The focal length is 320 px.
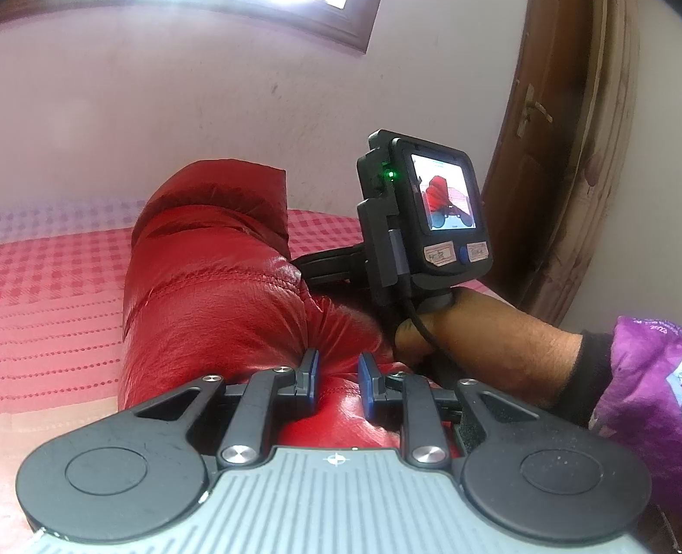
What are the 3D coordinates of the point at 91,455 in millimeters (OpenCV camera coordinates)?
(-56, 39, 47)

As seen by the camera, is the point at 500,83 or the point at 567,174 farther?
the point at 567,174

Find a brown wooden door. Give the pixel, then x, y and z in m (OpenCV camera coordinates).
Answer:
(536,164), at (0.596, -0.351, 0.816)

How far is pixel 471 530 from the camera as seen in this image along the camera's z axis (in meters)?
0.038

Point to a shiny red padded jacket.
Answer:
(209, 290)

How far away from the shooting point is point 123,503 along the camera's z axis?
0.038m

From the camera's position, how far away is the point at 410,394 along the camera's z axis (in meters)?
0.089

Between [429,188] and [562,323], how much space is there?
122.1cm

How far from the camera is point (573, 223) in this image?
885mm

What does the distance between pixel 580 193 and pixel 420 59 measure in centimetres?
75.7

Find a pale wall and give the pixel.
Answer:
(209, 116)

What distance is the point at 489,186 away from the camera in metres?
0.768

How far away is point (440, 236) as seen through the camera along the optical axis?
19.8 centimetres

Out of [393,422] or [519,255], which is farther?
[519,255]

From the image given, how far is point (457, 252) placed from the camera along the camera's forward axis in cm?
20.7

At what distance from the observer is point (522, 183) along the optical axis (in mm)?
826

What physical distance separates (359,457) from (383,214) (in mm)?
151

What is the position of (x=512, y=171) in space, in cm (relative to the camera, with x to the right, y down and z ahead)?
(48.0, -30.2, 78.2)
